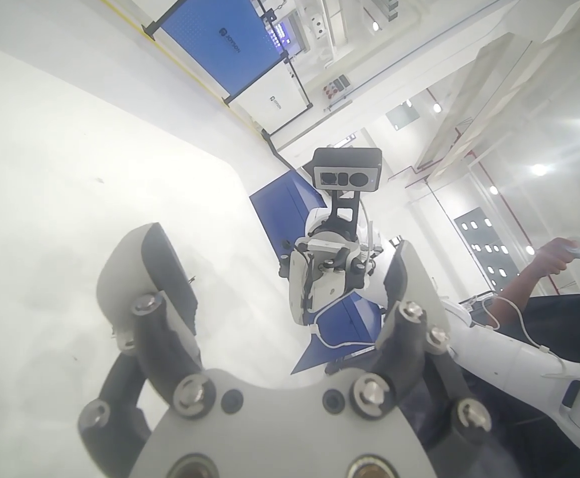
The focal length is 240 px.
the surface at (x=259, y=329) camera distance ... 0.49 m
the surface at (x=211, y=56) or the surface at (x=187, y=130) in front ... the surface at (x=187, y=130)
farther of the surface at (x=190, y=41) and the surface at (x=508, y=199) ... the surface at (x=508, y=199)
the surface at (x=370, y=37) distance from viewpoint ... 4.40 m
